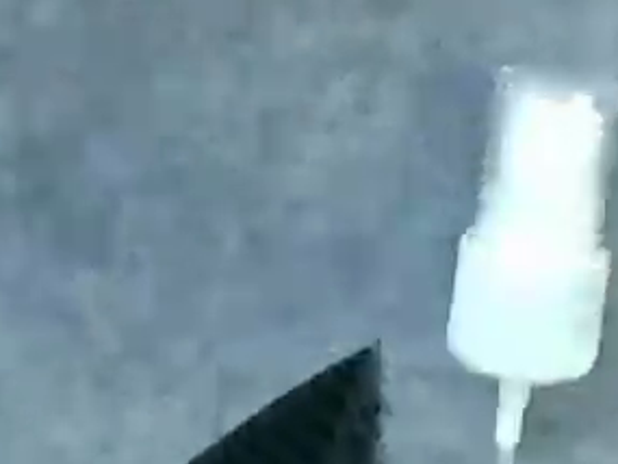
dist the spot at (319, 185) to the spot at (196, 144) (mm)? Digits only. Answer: 20
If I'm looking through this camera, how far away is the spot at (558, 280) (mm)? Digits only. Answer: 134
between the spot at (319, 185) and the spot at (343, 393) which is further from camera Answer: spot at (319, 185)
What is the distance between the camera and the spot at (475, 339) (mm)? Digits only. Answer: 140
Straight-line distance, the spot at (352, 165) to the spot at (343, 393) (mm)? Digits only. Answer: 43
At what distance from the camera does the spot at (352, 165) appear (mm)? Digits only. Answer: 153
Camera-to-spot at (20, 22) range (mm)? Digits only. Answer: 156
